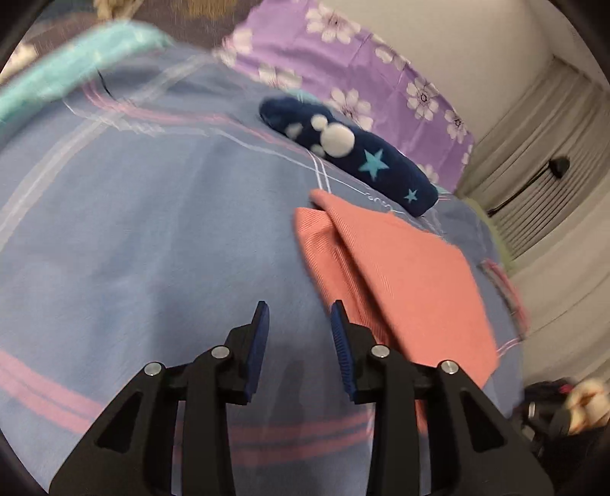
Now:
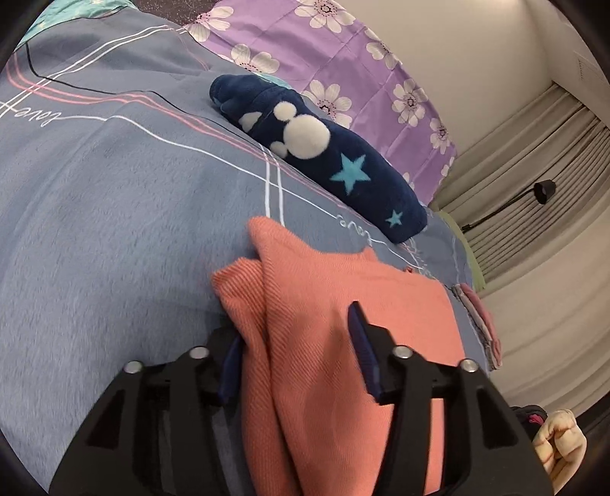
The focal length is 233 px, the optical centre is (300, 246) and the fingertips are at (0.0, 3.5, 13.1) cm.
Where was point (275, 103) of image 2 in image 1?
[310, 116]
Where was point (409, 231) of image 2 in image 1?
[424, 205]
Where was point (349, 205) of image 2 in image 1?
[375, 188]
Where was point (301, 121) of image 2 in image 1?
[332, 128]
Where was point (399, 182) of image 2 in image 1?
[411, 168]
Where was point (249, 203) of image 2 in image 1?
[309, 184]
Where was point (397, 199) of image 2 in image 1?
[411, 181]
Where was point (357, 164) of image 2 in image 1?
[377, 156]
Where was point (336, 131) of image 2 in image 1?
[358, 133]
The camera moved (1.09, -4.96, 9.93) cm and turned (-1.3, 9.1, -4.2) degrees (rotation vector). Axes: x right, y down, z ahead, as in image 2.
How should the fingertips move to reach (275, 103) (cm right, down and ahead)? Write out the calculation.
In image 1: (310, 116)
Lens distortion: too large to triangulate
Depth by eye ≈ 25.8 cm
Right of the camera ≈ -3.3 cm
Down from the camera ≈ -18.4 cm
Offset = (right, down, depth) - fingertips = (-3.3, -18.4, 25.8) - (0.0, 3.5, 13.1) = (-3.3, -21.9, 12.7) cm
Between the fingers? no
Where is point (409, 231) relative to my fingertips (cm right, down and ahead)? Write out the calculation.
In image 1: (424, 205)
Lens distortion: too large to triangulate
Depth by eye ≈ 32.6 cm
Right of the camera ≈ 16.4 cm
Down from the camera ≈ -2.3 cm
Offset = (right, down, depth) - fingertips = (16.4, -2.3, 32.6) - (0.0, 3.5, 13.1) = (16.4, -5.8, 19.5) cm
Between the fingers? no
